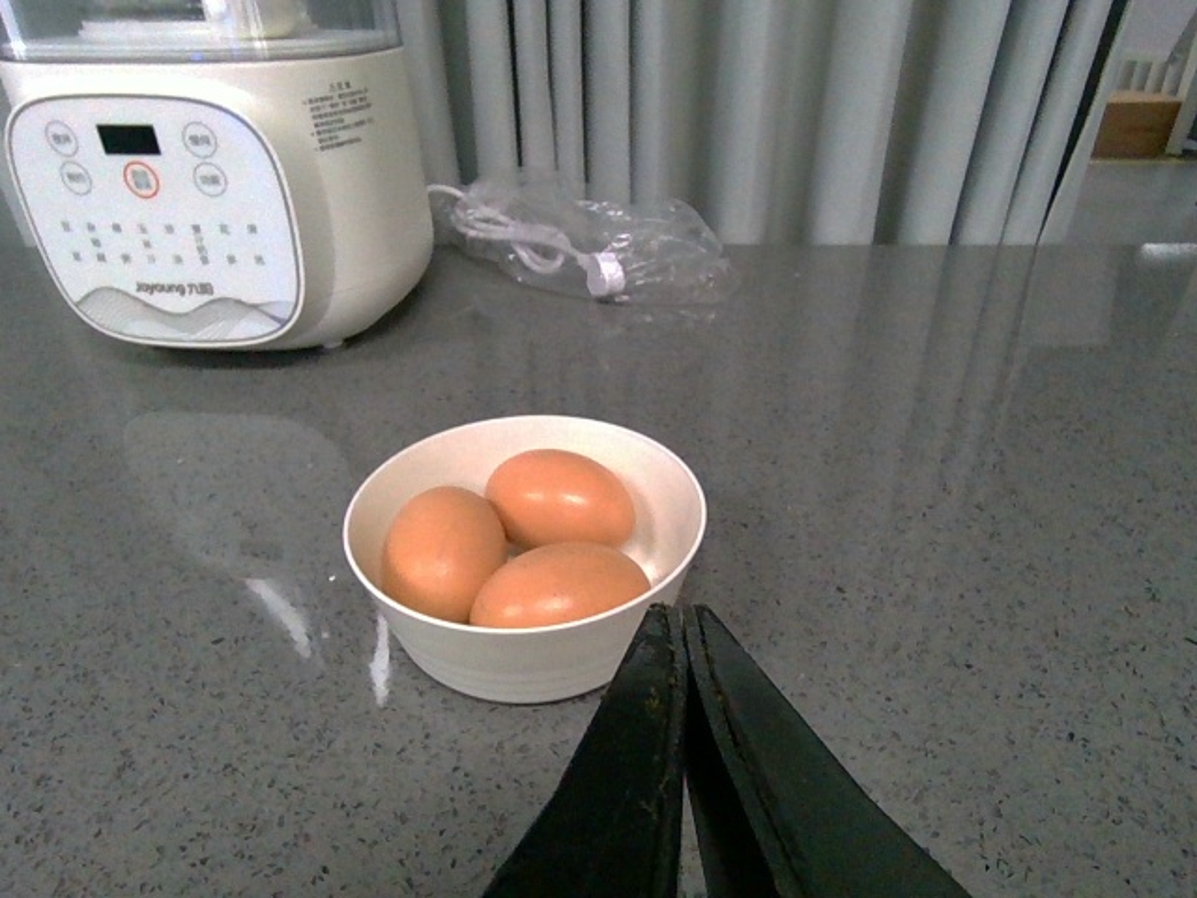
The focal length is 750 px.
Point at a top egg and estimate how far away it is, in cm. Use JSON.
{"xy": [550, 494], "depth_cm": 26.4}
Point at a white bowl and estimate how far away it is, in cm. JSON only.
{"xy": [567, 659], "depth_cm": 21.3}
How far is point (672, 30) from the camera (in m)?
0.586
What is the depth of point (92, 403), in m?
0.416
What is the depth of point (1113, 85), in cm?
61.6
